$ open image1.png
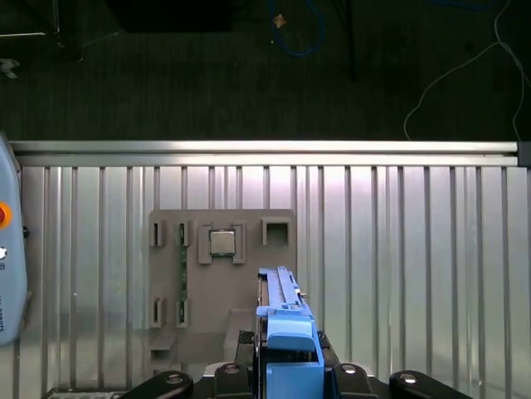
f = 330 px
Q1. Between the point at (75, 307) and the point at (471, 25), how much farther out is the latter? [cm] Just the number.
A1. 88.1

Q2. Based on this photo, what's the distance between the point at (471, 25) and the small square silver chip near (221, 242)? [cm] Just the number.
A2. 150.4

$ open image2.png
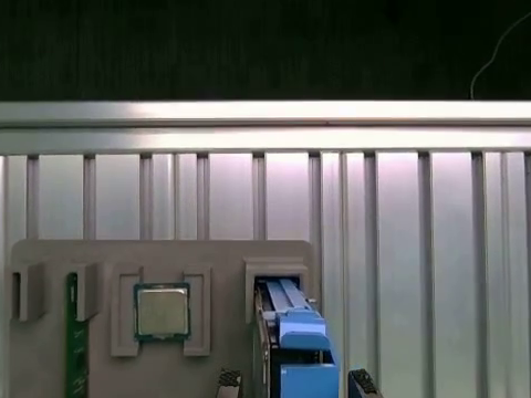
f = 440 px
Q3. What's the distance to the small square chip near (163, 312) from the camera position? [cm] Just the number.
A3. 28.3

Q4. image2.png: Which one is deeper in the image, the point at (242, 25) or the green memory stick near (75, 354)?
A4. point at (242, 25)

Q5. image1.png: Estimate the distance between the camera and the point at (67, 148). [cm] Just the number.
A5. 47.0

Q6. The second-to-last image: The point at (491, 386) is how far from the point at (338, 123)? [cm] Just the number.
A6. 102.8

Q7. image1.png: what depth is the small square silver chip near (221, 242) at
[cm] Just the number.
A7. 45.3

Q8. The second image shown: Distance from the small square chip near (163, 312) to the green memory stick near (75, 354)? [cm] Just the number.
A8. 6.0

